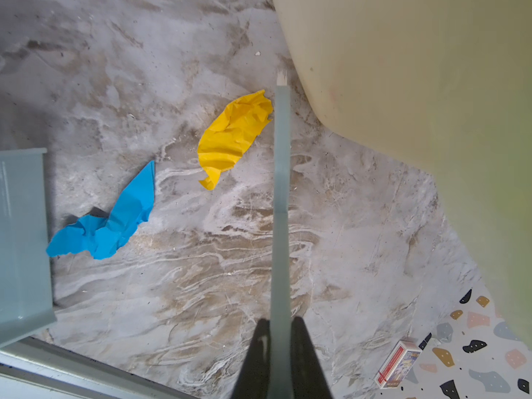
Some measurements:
[request] If a sideways scanning beam hits the yellow scrap seen at (231,140) after the blue scrap seen at (113,220), is it travelling toward the right or left?
A) left
B) right
[reply] B) right
[request] After a vertical flip of this frame, where would the blue scrap seen at (113,220) appear: right or left?
A) left
B) right
[reply] A) left
